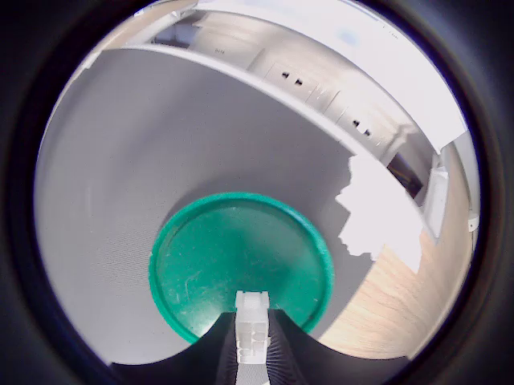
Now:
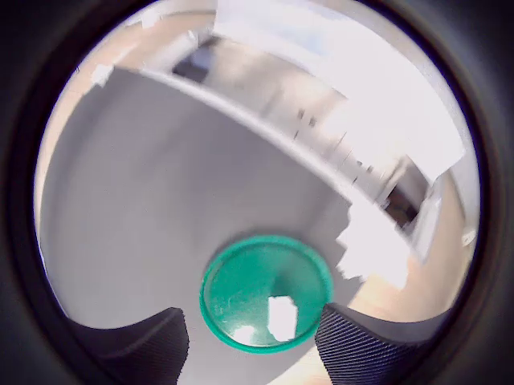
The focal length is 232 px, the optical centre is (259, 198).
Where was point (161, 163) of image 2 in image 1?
[121, 115]
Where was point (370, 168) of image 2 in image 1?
[367, 131]
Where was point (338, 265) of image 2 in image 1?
[340, 236]
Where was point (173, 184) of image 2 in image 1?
[128, 135]
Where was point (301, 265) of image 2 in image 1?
[287, 234]
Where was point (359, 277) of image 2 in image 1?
[369, 254]
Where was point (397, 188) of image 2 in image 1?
[397, 157]
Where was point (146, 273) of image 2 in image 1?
[99, 246]
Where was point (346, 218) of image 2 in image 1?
[347, 172]
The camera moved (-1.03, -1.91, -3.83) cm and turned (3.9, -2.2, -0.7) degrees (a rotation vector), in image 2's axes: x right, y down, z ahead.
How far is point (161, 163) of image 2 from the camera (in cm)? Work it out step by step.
Match in image 1: (121, 115)
Lens distortion: too large to triangulate
Depth ≈ 14.1 cm
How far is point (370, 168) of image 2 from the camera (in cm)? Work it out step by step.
Match in image 1: (367, 131)
Lens distortion: too large to triangulate
Depth ≈ 24.6 cm
